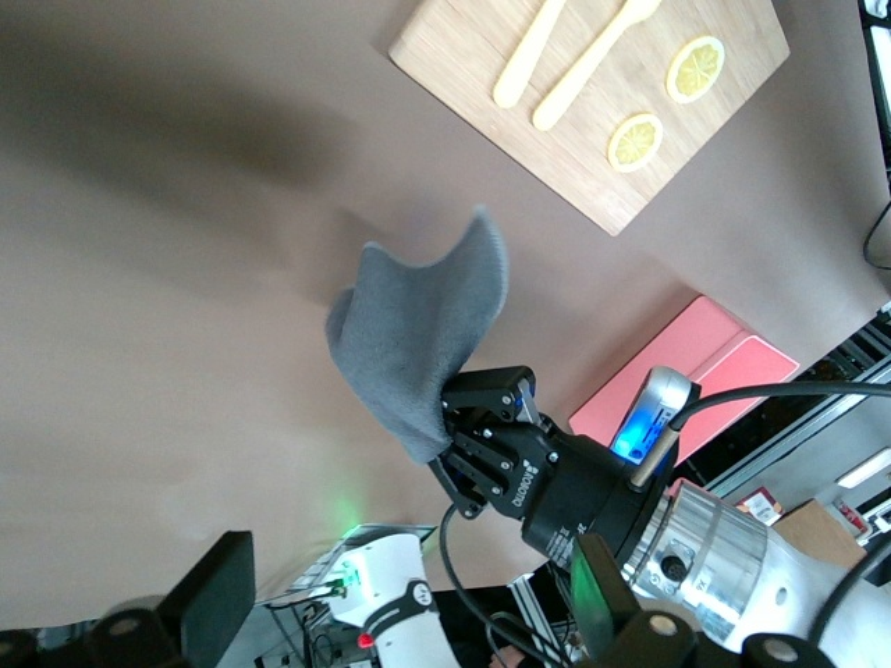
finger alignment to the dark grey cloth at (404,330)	left by 0.023 m / up by 0.049 m
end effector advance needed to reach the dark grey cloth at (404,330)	0.235 m
